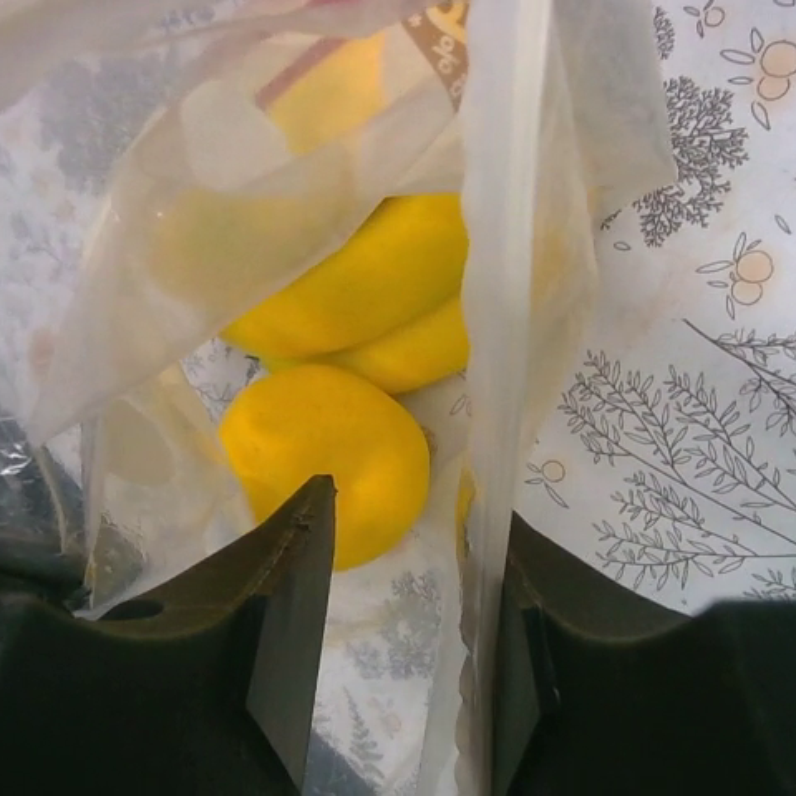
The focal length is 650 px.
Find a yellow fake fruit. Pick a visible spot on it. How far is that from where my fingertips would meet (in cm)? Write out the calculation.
Where the fingertips would meet: pixel (395, 489), depth ≈ 14.9 cm
Yellow fake fruit: pixel (307, 422), depth ≈ 20.7 cm
Ahead = object depth - fingertip depth = 20.7 - 14.9 = 5.8 cm
Right of the fingertips ≈ -2.9 cm
Down from the fingertips ≈ -1.4 cm
Total distance = sqrt(ahead^2 + right^2 + down^2) = sqrt(5.8^2 + (-2.9)^2 + (-1.4)^2) = 6.6 cm
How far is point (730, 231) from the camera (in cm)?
20.0
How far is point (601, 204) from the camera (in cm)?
22.0
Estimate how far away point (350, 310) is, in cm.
19.9
